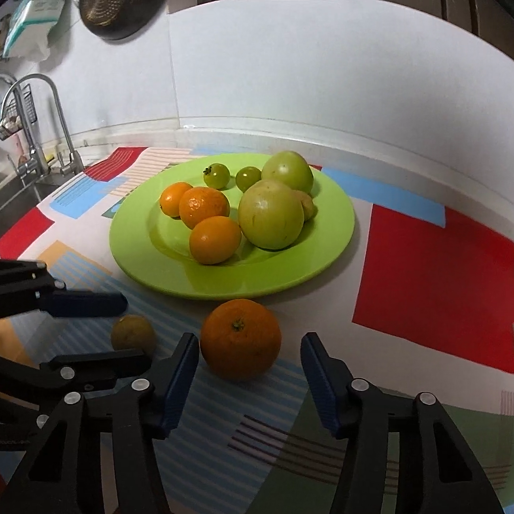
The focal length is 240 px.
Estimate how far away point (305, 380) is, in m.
0.121
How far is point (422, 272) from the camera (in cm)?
16.6
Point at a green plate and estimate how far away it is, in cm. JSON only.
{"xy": [148, 243], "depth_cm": 18.5}
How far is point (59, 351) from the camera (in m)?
0.129
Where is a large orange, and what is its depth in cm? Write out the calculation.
Pixel: (216, 238)
Endpoints: (189, 249), (240, 229)
Size in pixels = sqrt((240 - 189)**2 + (249 - 229)**2) = 55 px
Real size ~ 3.7 cm
Depth = focal length * real size / size in pixels = 240 * 3.7 / 55 = 16.1 cm
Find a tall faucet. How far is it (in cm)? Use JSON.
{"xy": [75, 165], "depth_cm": 35.8}
